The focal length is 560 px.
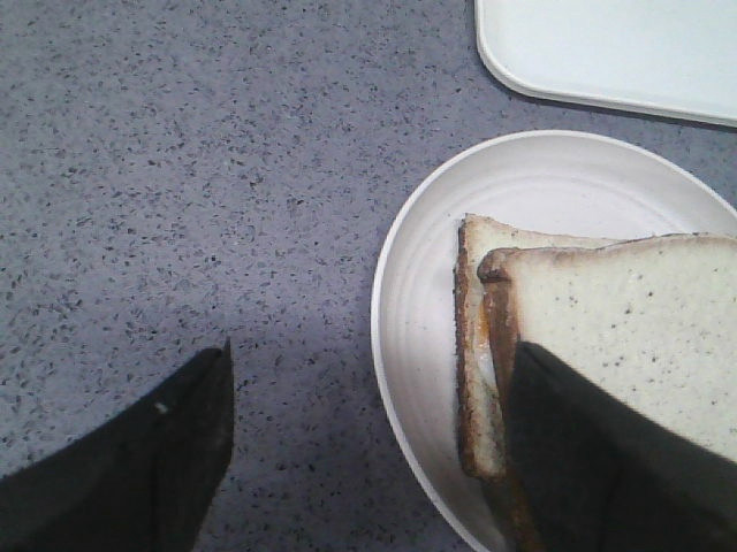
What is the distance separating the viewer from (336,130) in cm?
27.9

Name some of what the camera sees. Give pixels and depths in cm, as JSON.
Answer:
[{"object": "bread", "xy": [645, 323], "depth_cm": 20.7}, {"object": "thinner slice", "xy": [475, 346], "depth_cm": 22.4}, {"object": "plate", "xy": [426, 312], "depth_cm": 24.6}]

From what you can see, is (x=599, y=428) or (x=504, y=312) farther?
(x=504, y=312)

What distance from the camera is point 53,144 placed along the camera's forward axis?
24.7 cm

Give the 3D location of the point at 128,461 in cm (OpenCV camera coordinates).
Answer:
(-3.1, 2.7, 7.4)

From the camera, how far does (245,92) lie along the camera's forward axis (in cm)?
27.7

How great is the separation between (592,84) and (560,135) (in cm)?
7.6

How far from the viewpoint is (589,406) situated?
3.41 inches

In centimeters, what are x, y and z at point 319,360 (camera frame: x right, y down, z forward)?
(-2.0, 4.5, 23.2)

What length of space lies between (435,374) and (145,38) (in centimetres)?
21.2

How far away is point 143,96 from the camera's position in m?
0.27

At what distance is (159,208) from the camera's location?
244 mm

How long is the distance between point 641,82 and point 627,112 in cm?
2.4

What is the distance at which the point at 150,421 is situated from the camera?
82mm

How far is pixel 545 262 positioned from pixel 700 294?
65 mm

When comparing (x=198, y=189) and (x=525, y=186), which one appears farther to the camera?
(x=525, y=186)

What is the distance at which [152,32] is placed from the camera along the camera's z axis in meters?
0.28

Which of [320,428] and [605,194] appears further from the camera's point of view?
[605,194]
